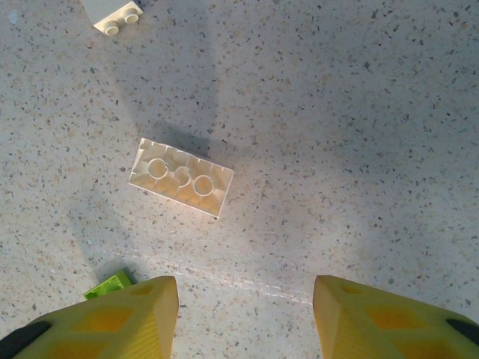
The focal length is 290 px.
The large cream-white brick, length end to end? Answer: 6.4 cm
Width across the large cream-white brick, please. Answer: 3.1 cm
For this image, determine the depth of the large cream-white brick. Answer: 18.6 cm
